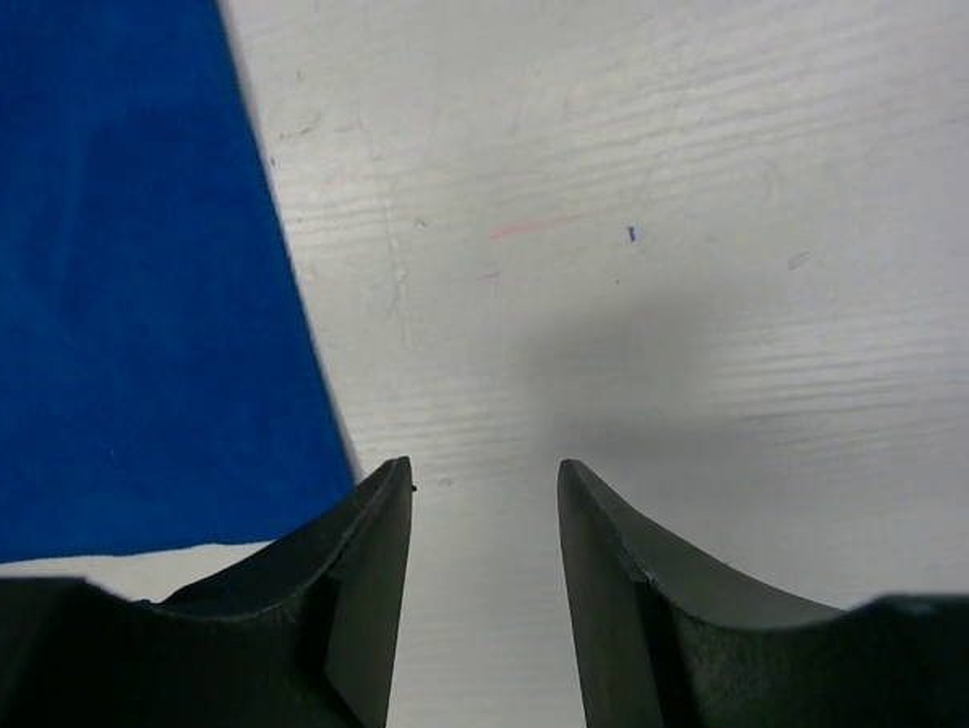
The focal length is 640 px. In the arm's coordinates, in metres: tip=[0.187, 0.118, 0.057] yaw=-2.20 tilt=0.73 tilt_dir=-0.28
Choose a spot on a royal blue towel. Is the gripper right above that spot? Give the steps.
Royal blue towel: pixel (143, 401)
Spot straight below the gripper: (531, 427)
Gap right in the image ≈ -0.145 m
Gap up in the image ≈ 0.001 m
Image right, in the arm's axes = (cos(yaw), sin(yaw)) = (cos(-2.20), sin(-2.20)) = (-0.589, -0.808)
Image up, in the arm's axes = (-sin(yaw), cos(yaw)) = (0.808, -0.589)
Move = gap right * image right + gap up * image up = -0.145 * (-0.589, -0.808) + 0.001 * (0.808, -0.589) = (0.086, 0.117) m
Goal = tip + move = (0.187, 0.118) + (0.086, 0.117) = (0.273, 0.235) m
Distance to move = sqrt(0.086^2 + 0.117^2) = 0.145 m
Lined up (within 0.02 m)? 0.145 >= 0.02, so no
